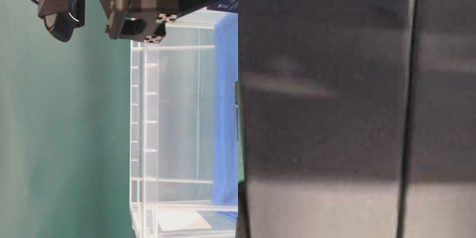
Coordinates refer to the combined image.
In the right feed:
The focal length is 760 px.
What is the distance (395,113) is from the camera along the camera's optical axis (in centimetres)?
12.1

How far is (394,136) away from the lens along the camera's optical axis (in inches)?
4.84

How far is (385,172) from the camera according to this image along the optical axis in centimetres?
12.7

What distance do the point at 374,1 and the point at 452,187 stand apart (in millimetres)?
37

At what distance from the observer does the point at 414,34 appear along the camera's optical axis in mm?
114

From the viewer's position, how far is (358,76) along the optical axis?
4.60 inches

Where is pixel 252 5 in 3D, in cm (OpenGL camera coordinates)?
(-1.5, 1.6, -11.1)

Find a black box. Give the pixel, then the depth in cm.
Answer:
[389,152], 12.5 cm

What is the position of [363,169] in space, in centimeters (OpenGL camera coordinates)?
(0.1, -0.8, -12.6)

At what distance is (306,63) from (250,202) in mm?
29

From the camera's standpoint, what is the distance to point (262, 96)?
119 mm

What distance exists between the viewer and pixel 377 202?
0.427 ft

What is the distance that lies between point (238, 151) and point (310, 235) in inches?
5.31

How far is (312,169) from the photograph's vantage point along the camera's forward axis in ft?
0.414
